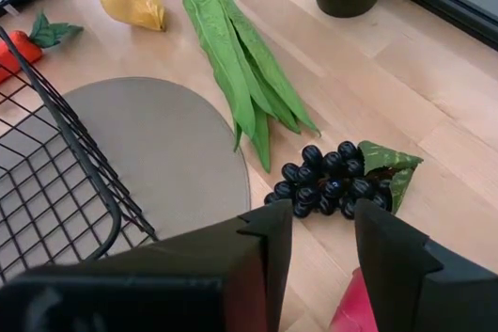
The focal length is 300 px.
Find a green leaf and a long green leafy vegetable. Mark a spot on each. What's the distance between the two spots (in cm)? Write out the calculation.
Green leaf: pixel (218, 27), depth: about 34.7 cm
Long green leafy vegetable: pixel (260, 93), depth: about 31.9 cm
Offset in the image plane: about 9.8 cm
Depth offset = 34.7 - 31.9 = 2.8 cm
Distance = sqrt(offset in the image plane^2 + depth offset^2) = sqrt(9.8^2 + 2.8^2) = 10.2 cm
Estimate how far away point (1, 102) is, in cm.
39.7
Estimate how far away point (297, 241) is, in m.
0.296
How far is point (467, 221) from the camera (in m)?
0.284
